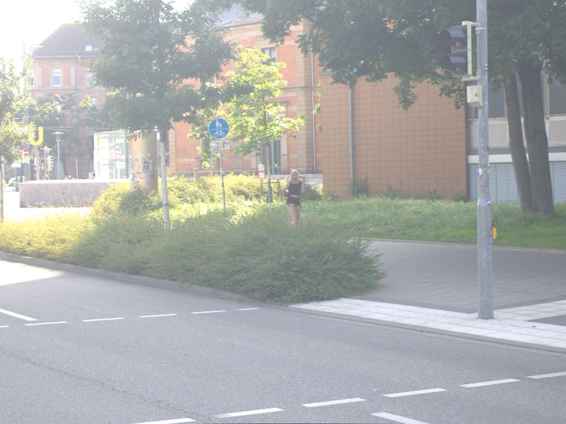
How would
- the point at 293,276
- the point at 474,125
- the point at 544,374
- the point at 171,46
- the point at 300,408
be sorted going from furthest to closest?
the point at 474,125, the point at 171,46, the point at 293,276, the point at 544,374, the point at 300,408

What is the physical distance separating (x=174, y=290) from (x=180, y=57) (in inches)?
162

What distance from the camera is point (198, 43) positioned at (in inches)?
823

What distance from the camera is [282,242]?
16430 millimetres

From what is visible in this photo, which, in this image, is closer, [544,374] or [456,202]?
[544,374]

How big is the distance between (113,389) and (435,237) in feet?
51.6

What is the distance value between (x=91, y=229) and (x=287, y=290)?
8.54 metres

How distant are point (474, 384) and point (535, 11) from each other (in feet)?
41.0

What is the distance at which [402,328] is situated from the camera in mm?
12956

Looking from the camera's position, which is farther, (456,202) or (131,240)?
(456,202)

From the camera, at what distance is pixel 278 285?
611 inches

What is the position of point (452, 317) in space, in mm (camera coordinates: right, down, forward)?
(1910, 1181, 13682)

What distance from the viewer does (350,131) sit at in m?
43.2

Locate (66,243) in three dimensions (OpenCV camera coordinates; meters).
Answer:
(-4.24, 0.62, 23.74)

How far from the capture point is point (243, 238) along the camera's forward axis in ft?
55.8

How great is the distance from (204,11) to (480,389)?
12.2 m

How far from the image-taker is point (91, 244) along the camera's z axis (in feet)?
72.3

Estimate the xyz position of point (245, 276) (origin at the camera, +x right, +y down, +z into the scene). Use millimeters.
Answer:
(-507, 866, 16274)

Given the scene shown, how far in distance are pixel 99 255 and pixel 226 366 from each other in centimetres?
1144

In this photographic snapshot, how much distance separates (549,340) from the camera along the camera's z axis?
1178 centimetres

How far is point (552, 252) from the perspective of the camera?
2039cm

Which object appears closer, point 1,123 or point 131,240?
point 131,240

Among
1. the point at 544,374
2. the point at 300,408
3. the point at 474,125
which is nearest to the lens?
the point at 300,408
